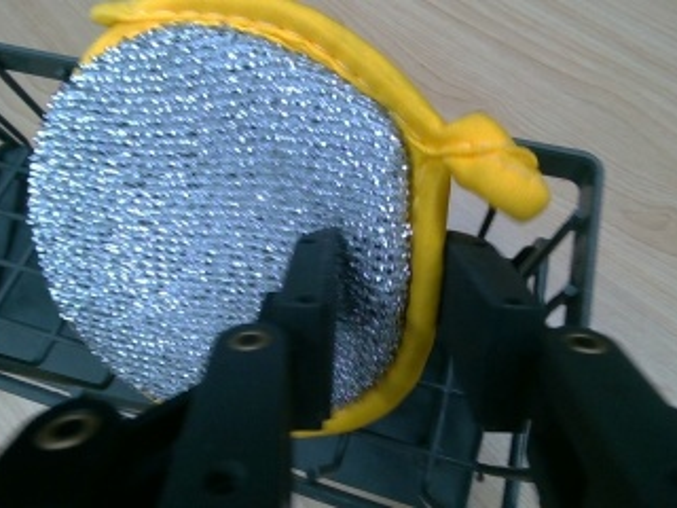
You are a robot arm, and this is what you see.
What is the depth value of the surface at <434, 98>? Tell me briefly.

Maybe 25.2 cm.

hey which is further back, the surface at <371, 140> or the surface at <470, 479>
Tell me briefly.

That would be the surface at <470, 479>.

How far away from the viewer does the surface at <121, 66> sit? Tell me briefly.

About 9.3 cm.

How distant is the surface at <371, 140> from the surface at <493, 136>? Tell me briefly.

I get 2.3 cm.

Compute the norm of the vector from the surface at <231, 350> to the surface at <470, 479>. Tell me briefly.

approx 12.6 cm

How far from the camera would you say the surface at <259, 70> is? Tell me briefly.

It's roughly 10.1 cm from the lens.

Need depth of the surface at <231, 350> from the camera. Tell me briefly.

The camera is 6.6 cm from the surface at <231, 350>.

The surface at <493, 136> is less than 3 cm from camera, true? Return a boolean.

False

